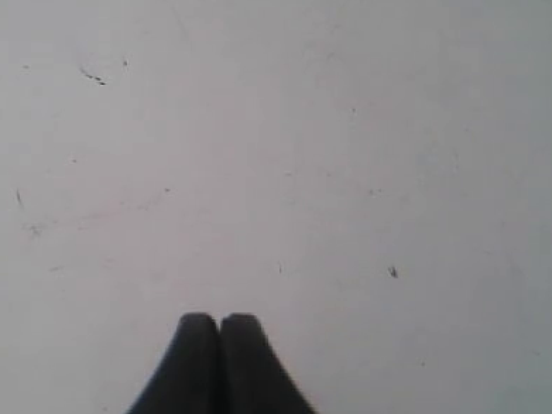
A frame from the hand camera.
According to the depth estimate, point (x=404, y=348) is 235 millimetres from the camera.
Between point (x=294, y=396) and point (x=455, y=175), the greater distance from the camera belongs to point (x=455, y=175).
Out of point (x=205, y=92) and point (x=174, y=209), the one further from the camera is point (x=205, y=92).
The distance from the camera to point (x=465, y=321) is 245 millimetres.
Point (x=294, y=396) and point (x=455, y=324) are 164 millimetres apart.
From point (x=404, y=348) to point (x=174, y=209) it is 93 millimetres.
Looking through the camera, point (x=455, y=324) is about 244 millimetres away.
